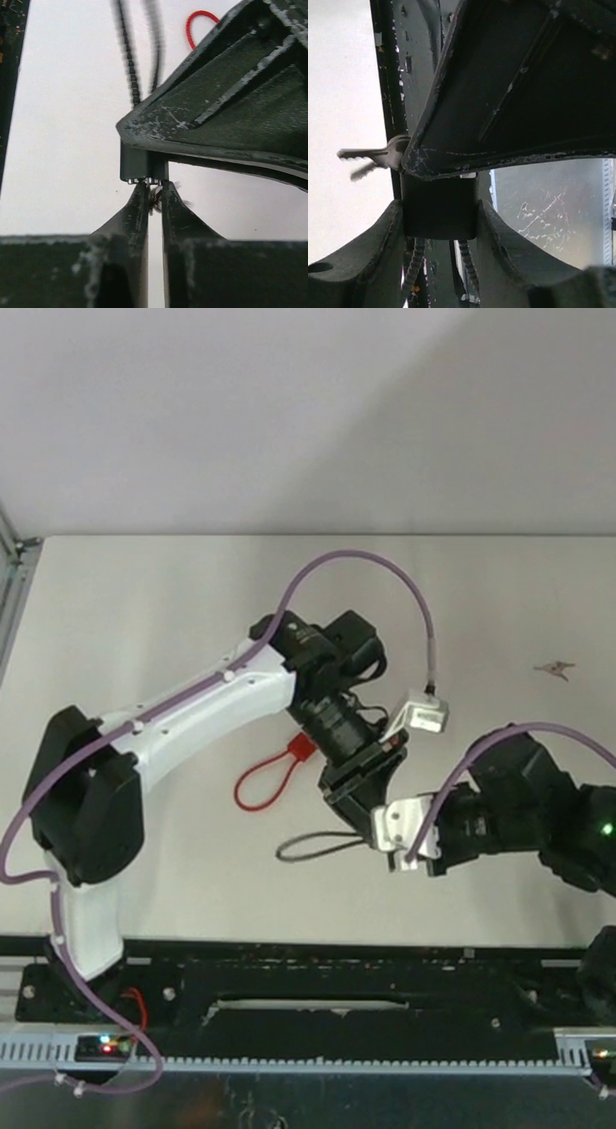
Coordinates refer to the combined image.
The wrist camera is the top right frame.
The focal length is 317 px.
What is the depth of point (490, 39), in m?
0.084
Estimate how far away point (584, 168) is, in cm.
59.3
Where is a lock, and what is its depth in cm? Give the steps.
Position in the image: (439, 204)
Edges: (402, 206), (477, 210)
Apparent size = √((477 − 402)² + (210 − 206)²) = 75 px
Real size ≈ 3.2 cm
Distance from the camera = focal length × real size ÷ apparent size = 317 × 3.2 ÷ 75 = 13.5 cm
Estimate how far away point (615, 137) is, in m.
0.085
